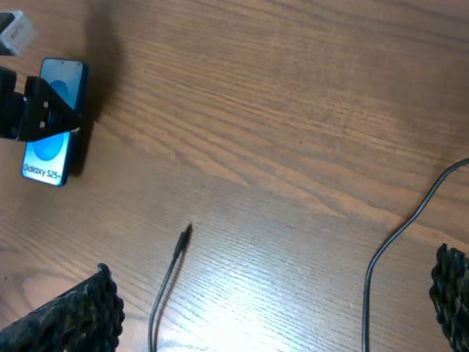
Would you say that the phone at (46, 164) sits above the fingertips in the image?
yes
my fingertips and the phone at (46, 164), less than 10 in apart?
no
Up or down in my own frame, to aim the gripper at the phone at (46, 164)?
down
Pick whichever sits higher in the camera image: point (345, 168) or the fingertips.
point (345, 168)
